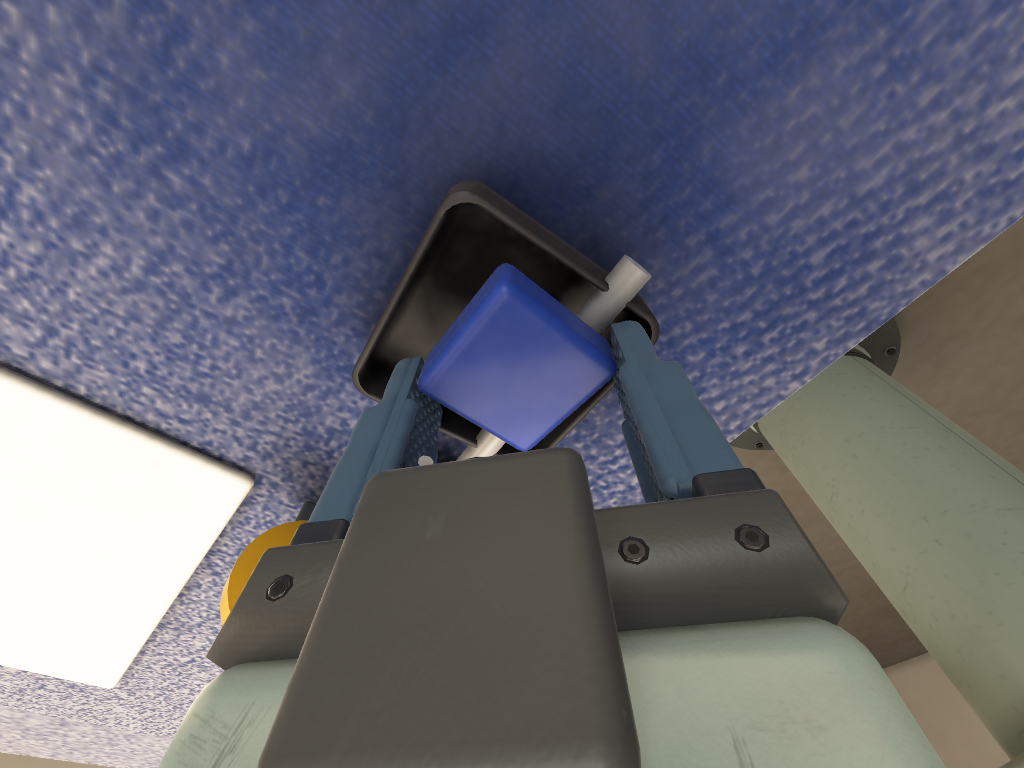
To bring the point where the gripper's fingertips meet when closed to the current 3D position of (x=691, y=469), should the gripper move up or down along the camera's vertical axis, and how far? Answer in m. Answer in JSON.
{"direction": "down", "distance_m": 0.023}

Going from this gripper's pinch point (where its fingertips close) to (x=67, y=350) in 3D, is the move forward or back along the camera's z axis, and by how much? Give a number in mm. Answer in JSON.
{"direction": "forward", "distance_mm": 25}

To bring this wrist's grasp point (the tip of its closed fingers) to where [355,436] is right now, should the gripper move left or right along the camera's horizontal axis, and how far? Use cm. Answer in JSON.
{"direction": "left", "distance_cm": 4.9}

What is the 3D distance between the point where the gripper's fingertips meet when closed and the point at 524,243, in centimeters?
4.8

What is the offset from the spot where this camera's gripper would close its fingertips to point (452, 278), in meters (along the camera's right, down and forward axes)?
(-0.027, -0.036, 0.002)

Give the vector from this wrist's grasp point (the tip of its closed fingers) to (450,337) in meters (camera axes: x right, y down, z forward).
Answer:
(-0.023, -0.010, -0.027)

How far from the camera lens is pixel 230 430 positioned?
211mm

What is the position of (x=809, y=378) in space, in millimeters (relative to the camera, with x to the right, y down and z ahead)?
(142, -3, 195)

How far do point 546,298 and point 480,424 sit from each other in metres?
0.049

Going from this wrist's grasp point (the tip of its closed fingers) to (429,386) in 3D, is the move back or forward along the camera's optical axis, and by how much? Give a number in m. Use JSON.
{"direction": "back", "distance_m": 0.022}

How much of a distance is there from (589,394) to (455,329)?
1.94 inches

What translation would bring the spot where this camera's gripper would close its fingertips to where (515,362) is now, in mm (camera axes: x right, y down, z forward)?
(-2, -2, -28)

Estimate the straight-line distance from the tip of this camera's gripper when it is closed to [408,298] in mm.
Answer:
54

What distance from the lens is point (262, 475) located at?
230 mm

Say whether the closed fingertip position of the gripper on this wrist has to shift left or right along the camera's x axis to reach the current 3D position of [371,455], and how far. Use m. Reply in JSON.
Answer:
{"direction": "left", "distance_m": 0.041}

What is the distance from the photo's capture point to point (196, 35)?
12.2cm

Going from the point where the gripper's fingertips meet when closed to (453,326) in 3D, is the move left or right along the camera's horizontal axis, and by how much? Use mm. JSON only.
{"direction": "left", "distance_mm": 23}

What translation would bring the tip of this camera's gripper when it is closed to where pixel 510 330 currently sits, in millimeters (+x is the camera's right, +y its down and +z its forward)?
(-4, -11, -35)

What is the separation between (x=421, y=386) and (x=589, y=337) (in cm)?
5.8

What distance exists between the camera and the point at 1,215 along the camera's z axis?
0.495 ft
